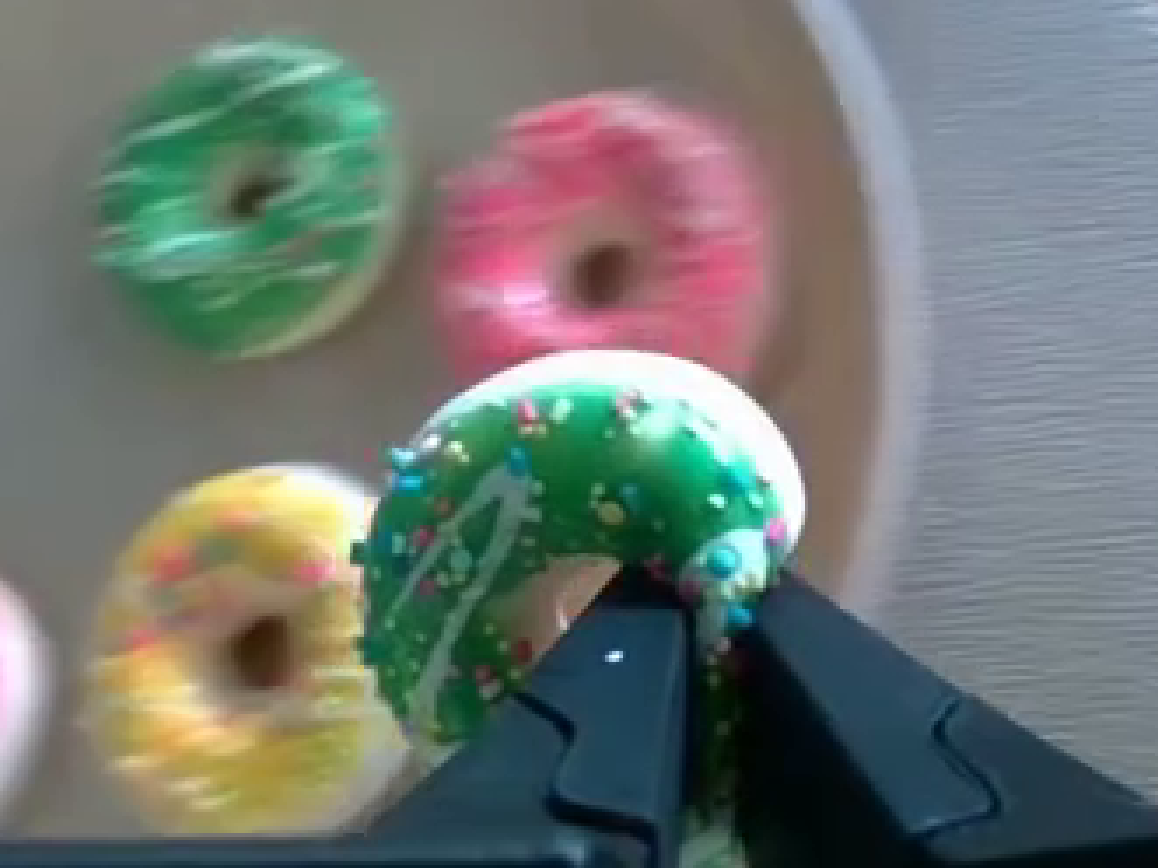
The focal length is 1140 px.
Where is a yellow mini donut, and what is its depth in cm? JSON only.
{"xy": [243, 726], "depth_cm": 14.5}
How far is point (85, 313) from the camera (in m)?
0.190
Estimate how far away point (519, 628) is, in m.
0.104
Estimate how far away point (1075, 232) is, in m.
0.159
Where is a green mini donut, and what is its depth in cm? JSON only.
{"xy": [250, 183], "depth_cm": 17.3}
